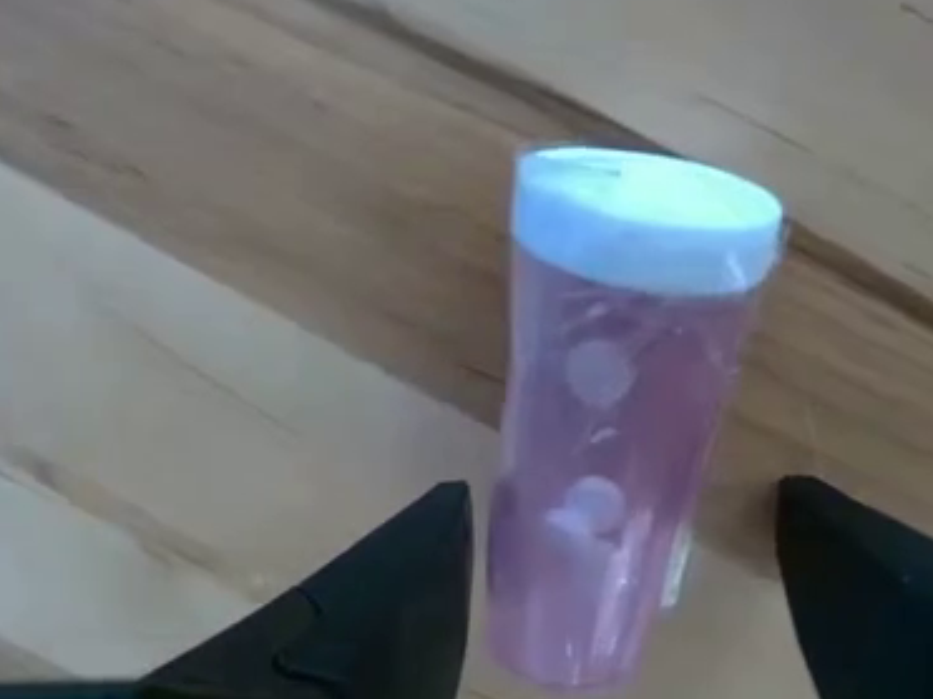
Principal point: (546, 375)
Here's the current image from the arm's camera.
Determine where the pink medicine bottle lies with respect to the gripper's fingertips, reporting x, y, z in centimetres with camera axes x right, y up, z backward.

(-0.4, 1.3, 1.8)

